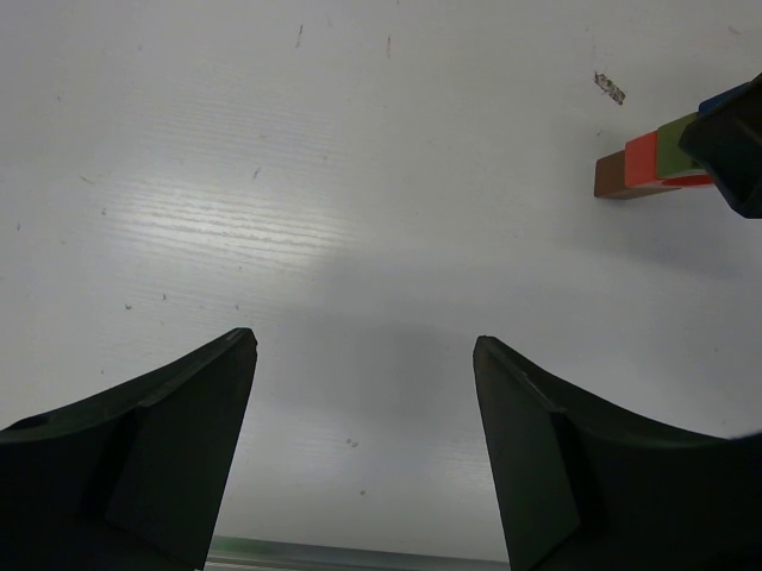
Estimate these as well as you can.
Input: How far does the arm still need to advance before the fingertips are even with the small dark scuff seen at [610, 88]? Reply in plain English.
Output: Projected onto the approach axis, the distance from the fingertips to the small dark scuff seen at [610, 88] comes to 27.0 centimetres.
Input: What is the lateral distance, with direction, from the gripper tips to the small dark scuff seen at [610, 88]? Reply in plain English.
Output: The side offset from the fingertips to the small dark scuff seen at [610, 88] works out to 18.2 centimetres right.
Input: Please estimate the fingertips' distance from the green block seen at [673, 163]. Reply in plain English.
Output: The separation between the fingertips and the green block seen at [673, 163] measures 22.5 centimetres.
Input: Lateral shift needed to align the end effector with the blue block seen at [718, 100]? Reply in plain English.
Output: Lining my fingers up with the blue block seen at [718, 100] takes a sideways move of 17.0 centimetres right.
Input: How far forward, along the gripper's axis, is the blue block seen at [718, 100] from the tips of the jaws? Reply in plain English.
Output: Ignoring sideways offset, the blue block seen at [718, 100] is ahead of the fingertips along the gripper's pointing direction by 13.4 centimetres.
